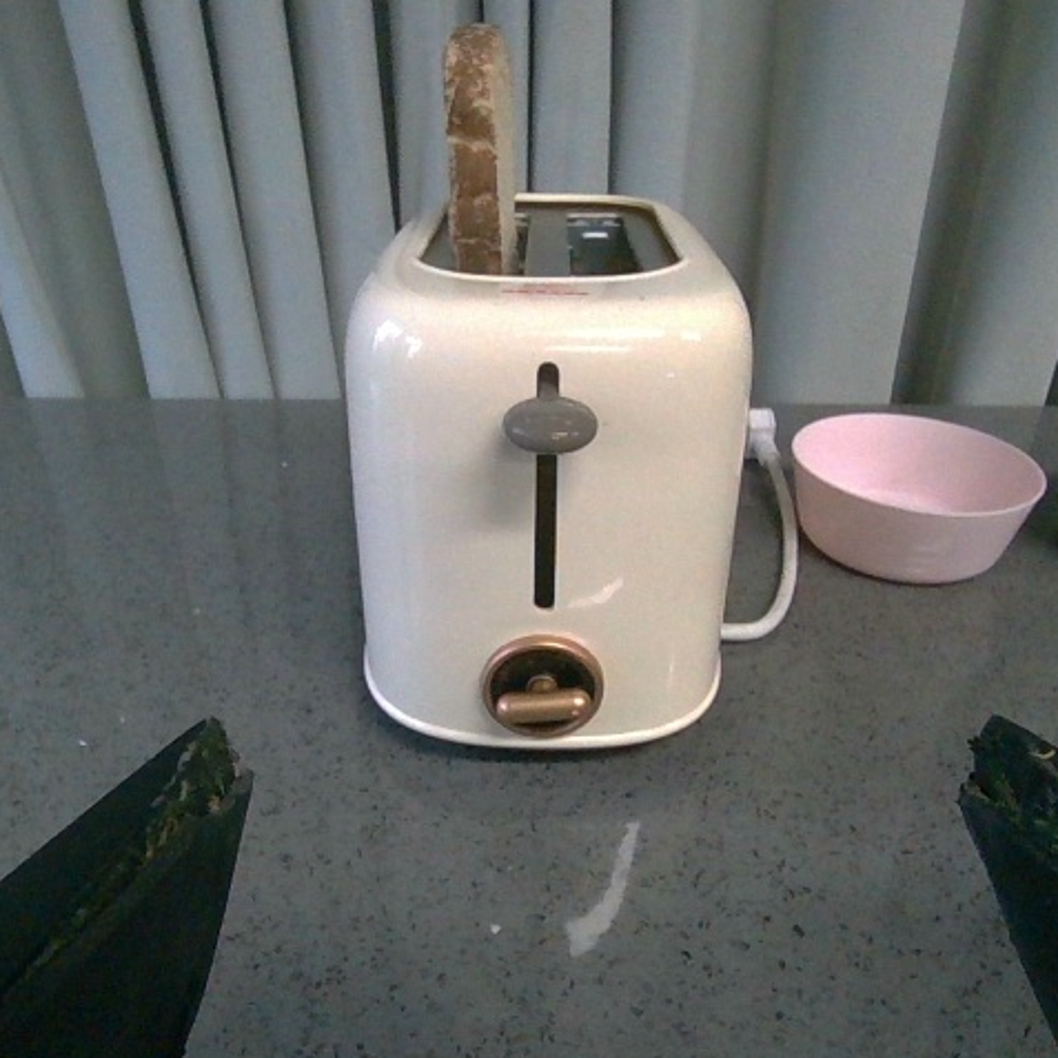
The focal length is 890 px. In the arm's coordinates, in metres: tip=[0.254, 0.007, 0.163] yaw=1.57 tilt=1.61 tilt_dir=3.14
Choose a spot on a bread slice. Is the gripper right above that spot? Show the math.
Bread slice: at (480, 145)
Where the gripper would land: below the picture
Gap right in the picture ~ -0.018 m
Gap up in the picture ~ 0.255 m
Picture right, in the arm's axes = (cos(yaw), sin(yaw)) = (cos(1.57), sin(1.57)) = (0.001, 1.000)
Picture up, in the arm's axes = (-sin(yaw), cos(yaw)) = (-1.000, 0.001)
Move = gap right * picture right + gap up * picture up = -0.018 * (0.001, 1.000) + 0.255 * (-1.000, 0.001) = (-0.255, -0.018) m
Target = tip + move = (0.254, 0.007) + (-0.255, -0.018) = (-0.001, -0.011) m
Distance to move = sqrt((-0.255)**2 + (-0.018)**2) = 0.256 m
Lined up (within 0.02 m)? 0.256 >= 0.02, so no
